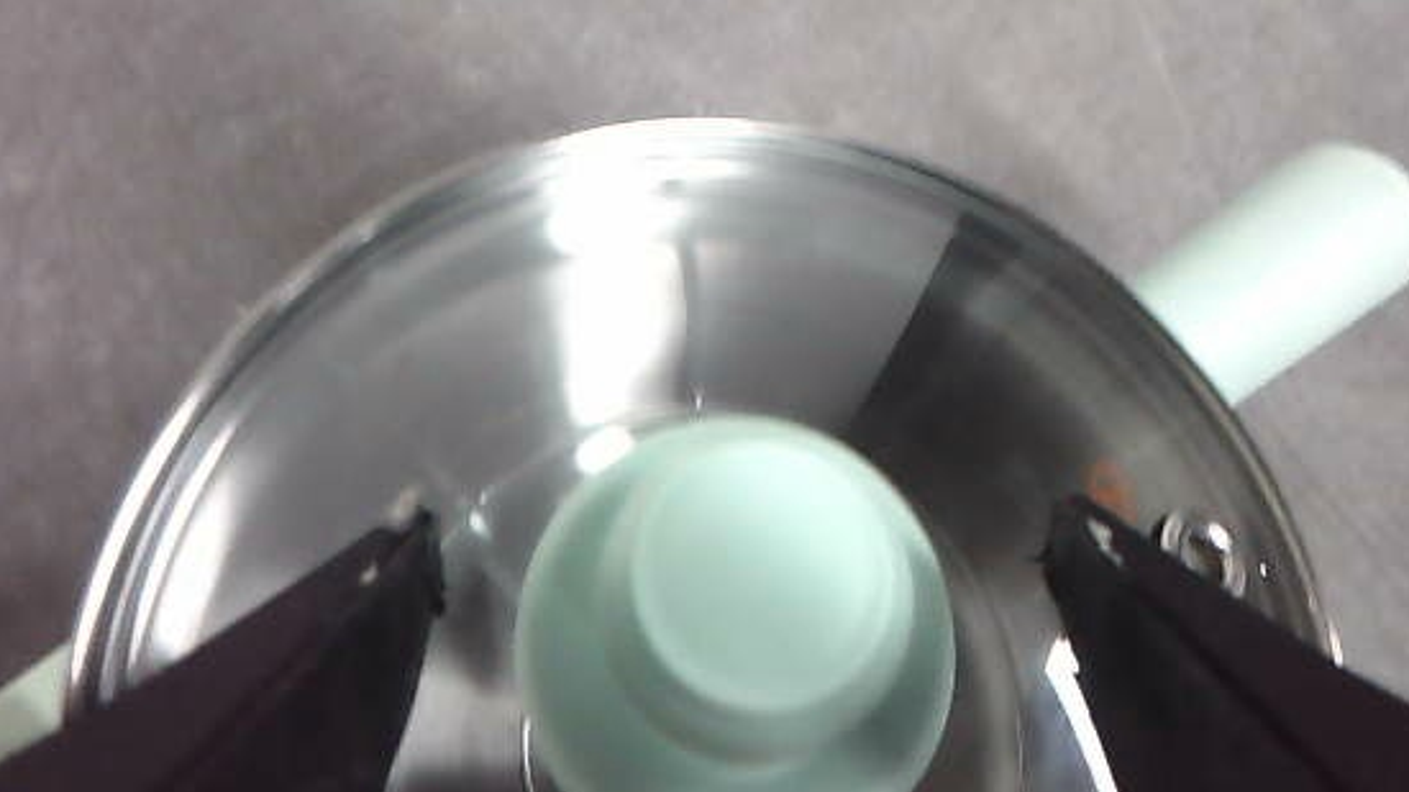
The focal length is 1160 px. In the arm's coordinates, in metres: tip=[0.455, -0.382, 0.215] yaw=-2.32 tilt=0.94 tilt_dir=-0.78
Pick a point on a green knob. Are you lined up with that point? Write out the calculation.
Green knob: at (733, 629)
Spot straight below the gripper: (756, 539)
Gap right in the picture ≈ -0.002 m
Gap up in the picture ≈ -0.011 m
Picture right, in the arm's axes = (cos(yaw), sin(yaw)) = (cos(-2.32), sin(-2.32)) = (-0.681, -0.732)
Picture up, in the arm's axes = (-sin(yaw), cos(yaw)) = (0.732, -0.681)
Move = gap right * picture right + gap up * picture up = -0.002 * (-0.681, -0.732) + (-0.011) * (0.732, -0.681) = (-0.007, 0.009) m
Target = tip + move = (0.455, -0.382) + (-0.007, 0.009) = (0.448, -0.373) m
Distance to move = sqrt((-0.007)^2 + 0.009^2) = 0.011 m
Lined up (within 0.02 m)? 0.011 < 0.02, so yes
